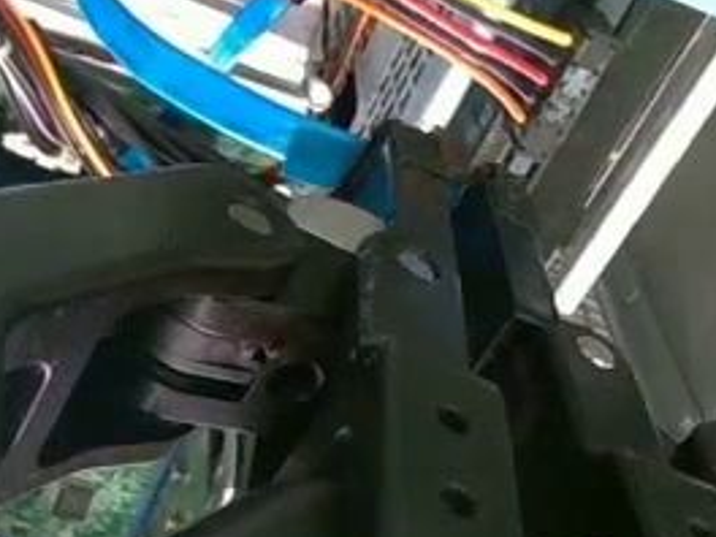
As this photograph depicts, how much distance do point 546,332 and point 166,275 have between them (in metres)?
0.048

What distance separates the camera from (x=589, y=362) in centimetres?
12.2

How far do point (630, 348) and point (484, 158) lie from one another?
113 millimetres

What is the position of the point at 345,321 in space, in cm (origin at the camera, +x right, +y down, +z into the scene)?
(-0.1, 0.5, 11.1)

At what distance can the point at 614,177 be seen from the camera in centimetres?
19.5

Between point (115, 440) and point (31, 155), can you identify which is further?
point (31, 155)

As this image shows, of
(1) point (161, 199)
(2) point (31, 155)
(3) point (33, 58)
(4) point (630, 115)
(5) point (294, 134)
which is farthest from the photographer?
(2) point (31, 155)

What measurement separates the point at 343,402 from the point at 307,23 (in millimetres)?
251

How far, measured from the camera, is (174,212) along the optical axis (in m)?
0.106

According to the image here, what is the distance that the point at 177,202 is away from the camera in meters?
0.108

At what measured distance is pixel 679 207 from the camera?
0.293 meters

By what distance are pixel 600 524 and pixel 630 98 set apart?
104mm

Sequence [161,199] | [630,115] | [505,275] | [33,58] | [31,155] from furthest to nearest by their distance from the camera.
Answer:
[31,155] → [33,58] → [630,115] → [505,275] → [161,199]

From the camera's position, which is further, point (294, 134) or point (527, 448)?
point (294, 134)

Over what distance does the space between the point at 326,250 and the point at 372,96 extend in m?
0.129

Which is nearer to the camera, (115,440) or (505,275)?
(115,440)

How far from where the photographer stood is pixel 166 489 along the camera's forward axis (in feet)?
1.351

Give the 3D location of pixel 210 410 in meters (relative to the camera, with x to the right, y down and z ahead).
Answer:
(-0.016, 0.015, 0.114)

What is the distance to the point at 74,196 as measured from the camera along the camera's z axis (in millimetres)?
101

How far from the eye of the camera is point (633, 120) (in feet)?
0.620

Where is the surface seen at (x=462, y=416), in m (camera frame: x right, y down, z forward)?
(0.009, 0.013, 0.092)

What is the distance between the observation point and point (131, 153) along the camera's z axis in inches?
11.65

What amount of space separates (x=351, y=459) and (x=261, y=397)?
0.090ft
